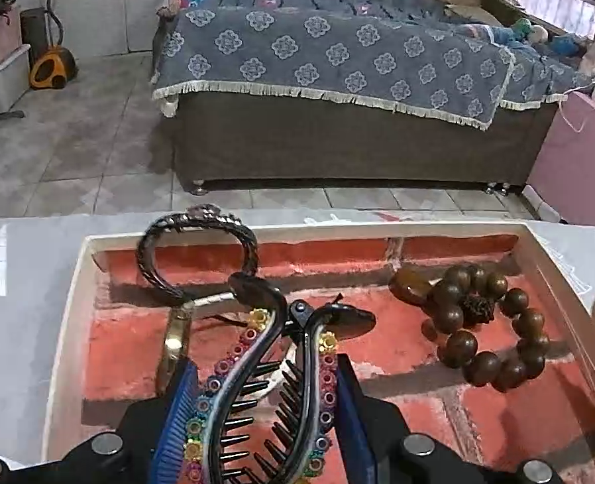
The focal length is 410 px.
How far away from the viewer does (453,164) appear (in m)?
1.708

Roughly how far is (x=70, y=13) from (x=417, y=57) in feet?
8.801

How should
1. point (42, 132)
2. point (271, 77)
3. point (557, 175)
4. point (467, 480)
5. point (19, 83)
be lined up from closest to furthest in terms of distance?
1. point (467, 480)
2. point (271, 77)
3. point (557, 175)
4. point (42, 132)
5. point (19, 83)

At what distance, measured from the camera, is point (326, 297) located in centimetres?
26.1

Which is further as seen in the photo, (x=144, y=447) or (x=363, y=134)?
(x=363, y=134)

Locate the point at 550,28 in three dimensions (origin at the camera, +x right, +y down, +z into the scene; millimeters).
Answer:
(1893, -1580, 2290)

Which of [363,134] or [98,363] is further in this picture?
[363,134]

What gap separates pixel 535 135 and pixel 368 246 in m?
1.834

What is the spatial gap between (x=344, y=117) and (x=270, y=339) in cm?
143.3

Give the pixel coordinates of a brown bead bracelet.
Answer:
(487,329)

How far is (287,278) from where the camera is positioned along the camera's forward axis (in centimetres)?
26.8

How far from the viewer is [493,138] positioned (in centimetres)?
163.7

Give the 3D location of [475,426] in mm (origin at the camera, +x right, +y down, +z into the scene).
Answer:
(104, 103, 202)

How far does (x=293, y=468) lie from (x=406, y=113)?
5.037 ft

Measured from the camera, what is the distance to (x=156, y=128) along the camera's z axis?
6.414 feet

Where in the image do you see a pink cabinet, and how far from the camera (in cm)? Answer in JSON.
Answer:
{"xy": [586, 150], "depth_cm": 144.5}

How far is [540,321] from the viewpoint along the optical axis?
247 mm

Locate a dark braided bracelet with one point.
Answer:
[195, 250]

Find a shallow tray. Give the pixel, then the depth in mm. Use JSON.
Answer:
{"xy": [76, 309], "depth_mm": 199}

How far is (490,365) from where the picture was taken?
21.8cm

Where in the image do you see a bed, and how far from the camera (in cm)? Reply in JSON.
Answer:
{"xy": [348, 71], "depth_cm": 131.5}

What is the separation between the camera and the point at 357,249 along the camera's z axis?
282mm
